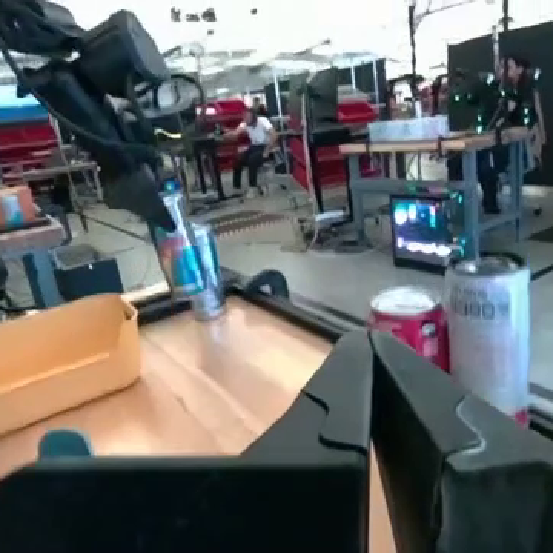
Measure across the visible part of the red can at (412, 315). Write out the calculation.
Actual size ≈ 6.5 cm
Endpoints: (377, 295), (447, 336)
Size in the image = sqrt((447 - 377)^2 + (336 - 295)^2) = 81 px
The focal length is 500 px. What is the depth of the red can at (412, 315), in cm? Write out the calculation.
Depth = focal length * actual size / size in the image = 500 * 6.5 / 81 = 40.1 cm
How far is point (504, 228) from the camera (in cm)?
410.6
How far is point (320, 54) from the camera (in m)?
5.241
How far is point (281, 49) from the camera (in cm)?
527.0
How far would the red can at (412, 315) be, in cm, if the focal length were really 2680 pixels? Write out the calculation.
Depth = focal length * actual size / size in the image = 2680 * 6.5 / 81 = 215.1 cm
